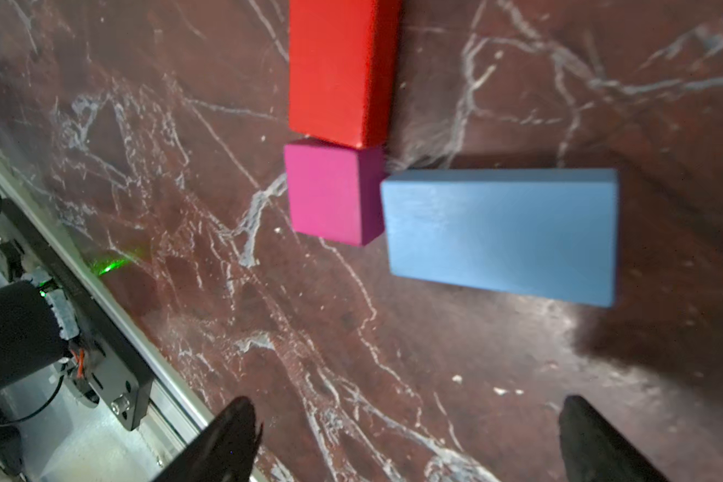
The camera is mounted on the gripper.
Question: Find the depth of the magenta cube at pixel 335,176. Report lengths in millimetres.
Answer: 115

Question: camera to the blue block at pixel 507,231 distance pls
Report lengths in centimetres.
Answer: 9.4

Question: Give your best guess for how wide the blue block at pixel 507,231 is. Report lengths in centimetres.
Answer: 3.0

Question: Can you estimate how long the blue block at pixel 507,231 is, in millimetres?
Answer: 60

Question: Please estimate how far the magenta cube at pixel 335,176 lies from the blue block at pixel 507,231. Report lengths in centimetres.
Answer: 5.4

